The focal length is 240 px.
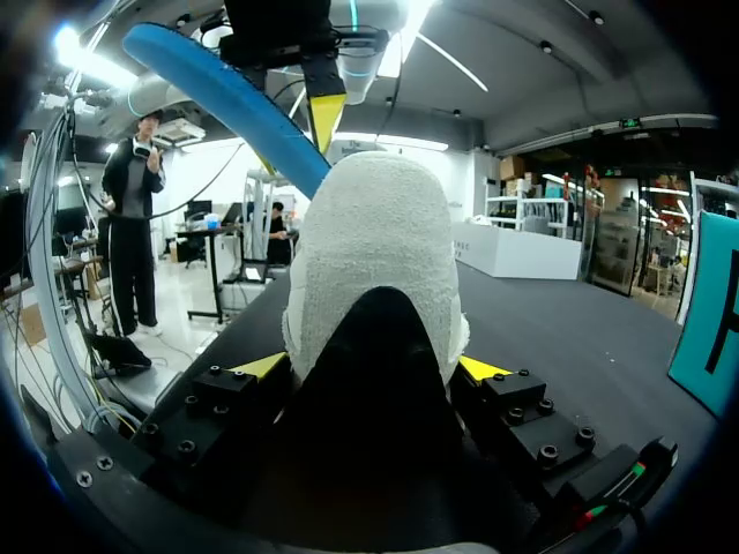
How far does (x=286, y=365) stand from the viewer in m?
0.10

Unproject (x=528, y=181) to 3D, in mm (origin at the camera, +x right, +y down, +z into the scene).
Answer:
(2805, -1618, 3505)

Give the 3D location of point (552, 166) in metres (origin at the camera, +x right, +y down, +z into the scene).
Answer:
(3.810, -2.219, 3.743)

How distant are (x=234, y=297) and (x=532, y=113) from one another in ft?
16.29

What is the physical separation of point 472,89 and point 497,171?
82.06 inches

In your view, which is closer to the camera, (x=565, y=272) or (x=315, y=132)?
(x=315, y=132)

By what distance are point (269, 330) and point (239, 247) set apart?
228.9 centimetres

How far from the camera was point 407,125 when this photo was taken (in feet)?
14.34

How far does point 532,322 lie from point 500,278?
0.755ft

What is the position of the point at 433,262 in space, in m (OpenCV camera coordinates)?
(0.021, -0.003, 0.081)

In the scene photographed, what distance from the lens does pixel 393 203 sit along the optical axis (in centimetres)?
8.1

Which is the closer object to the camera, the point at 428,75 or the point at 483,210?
the point at 428,75

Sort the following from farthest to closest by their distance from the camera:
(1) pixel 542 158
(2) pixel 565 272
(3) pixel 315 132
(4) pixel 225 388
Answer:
(1) pixel 542 158
(2) pixel 565 272
(3) pixel 315 132
(4) pixel 225 388

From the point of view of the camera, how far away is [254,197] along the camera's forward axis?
1.82 m

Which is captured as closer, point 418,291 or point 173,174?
point 418,291

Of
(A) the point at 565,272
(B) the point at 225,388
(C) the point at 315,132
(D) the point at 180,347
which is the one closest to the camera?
(B) the point at 225,388

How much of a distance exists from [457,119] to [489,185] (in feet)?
5.38

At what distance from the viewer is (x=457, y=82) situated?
3.04m

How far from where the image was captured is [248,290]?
1.71 m

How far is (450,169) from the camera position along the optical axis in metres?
4.75

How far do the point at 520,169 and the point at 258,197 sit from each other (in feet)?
15.26

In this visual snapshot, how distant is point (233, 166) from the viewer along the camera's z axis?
4215mm

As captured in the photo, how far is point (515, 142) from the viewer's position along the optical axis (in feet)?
12.24
